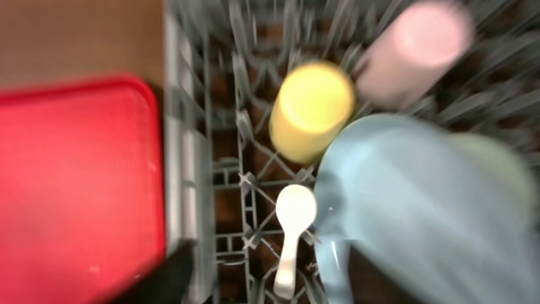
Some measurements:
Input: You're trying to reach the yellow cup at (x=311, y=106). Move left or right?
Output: With respect to the fingers, the yellow cup at (x=311, y=106) is located on the right.
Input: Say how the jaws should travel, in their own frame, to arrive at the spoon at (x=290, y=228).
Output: The hand-frame displacement from the fingertips to the spoon at (x=290, y=228) is 1.9 cm to the right, 8.4 cm down and 11.2 cm forward.
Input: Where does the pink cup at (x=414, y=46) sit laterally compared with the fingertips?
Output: Compared with the fingertips, the pink cup at (x=414, y=46) sits off to the side by 11.2 cm to the right.
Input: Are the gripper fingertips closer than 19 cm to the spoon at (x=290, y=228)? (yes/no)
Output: yes
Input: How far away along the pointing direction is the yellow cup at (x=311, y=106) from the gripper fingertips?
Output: Moving straight along its axis, the tool tip reaches the level of the yellow cup at (x=311, y=106) after 13.3 cm.
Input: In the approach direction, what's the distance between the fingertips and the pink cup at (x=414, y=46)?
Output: Depth-wise, along the approach, the pink cup at (x=414, y=46) lies in front of the fingers by 15.3 cm.
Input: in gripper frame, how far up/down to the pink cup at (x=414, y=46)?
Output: The gripper's vertical error to the pink cup at (x=414, y=46), expressed in its own frame, is 5.7 cm up.
